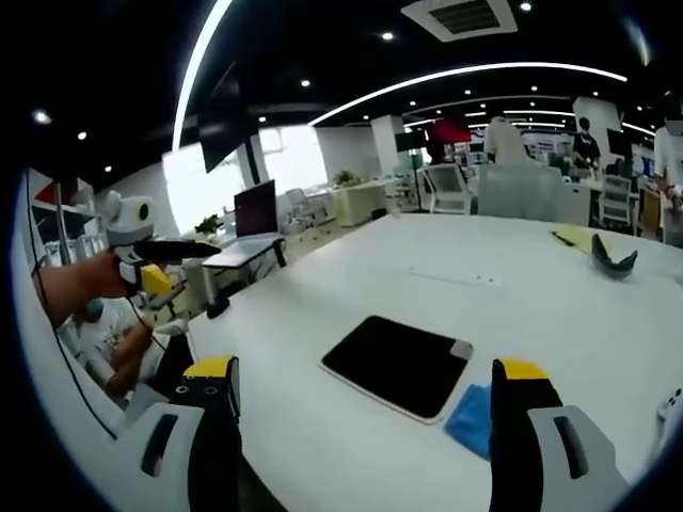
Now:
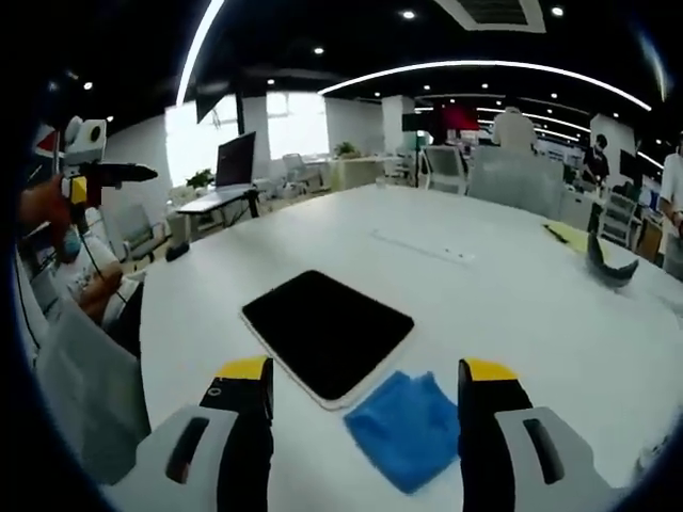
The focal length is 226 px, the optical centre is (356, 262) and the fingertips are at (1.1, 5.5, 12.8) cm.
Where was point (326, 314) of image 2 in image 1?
[400, 352]
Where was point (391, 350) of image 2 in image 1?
[462, 370]
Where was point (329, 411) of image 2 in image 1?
[430, 425]
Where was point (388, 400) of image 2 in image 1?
[472, 406]
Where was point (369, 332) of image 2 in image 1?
[441, 360]
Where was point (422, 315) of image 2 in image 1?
[475, 338]
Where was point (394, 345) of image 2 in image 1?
[462, 366]
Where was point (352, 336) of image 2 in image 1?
[429, 366]
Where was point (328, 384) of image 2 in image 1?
[424, 406]
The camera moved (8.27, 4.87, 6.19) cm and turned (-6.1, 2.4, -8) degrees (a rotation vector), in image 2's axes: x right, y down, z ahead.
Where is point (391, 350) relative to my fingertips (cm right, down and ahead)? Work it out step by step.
Match in image 1: (462, 370)
Lens distortion: too large to triangulate
Depth ≈ 24.7 cm
Right of the camera ≈ 4.0 cm
Down from the camera ≈ 10.3 cm
From the fingertips = (right, down, depth) − fingertips = (4.0, 10.3, 24.7) − (1.1, 5.5, 12.8) = (2.9, 4.8, 11.9) cm
Is that point where the fingertips would close? no
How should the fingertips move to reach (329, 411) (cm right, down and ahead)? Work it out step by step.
Match in image 1: (430, 425)
Lens distortion: too large to triangulate
Depth ≈ 18.8 cm
Right of the camera ≈ -2.7 cm
Down from the camera ≈ 14.8 cm
From the fingertips = (right, down, depth) − fingertips = (-2.7, 14.8, 18.8) − (1.1, 5.5, 12.8) = (-3.8, 9.3, 6.0) cm
Is that point where the fingertips would close? no
